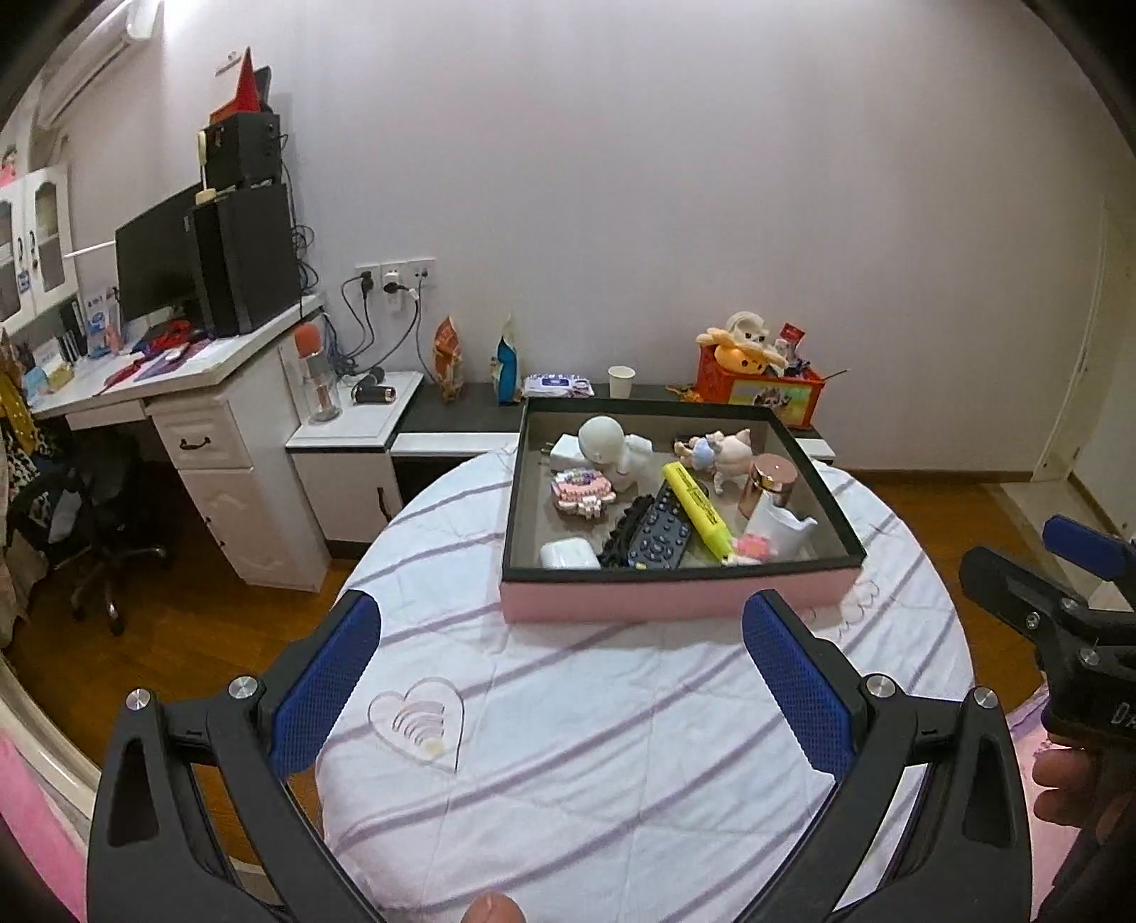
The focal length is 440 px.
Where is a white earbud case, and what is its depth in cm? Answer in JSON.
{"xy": [569, 554], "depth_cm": 33.0}
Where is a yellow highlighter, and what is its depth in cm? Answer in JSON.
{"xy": [700, 508], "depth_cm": 35.7}
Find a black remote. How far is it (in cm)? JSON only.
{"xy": [657, 537], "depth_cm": 35.2}
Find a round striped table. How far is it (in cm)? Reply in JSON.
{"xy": [640, 746], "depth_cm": 22.9}
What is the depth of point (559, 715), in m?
0.25
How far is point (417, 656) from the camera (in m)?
0.28
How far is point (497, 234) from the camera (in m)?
1.06
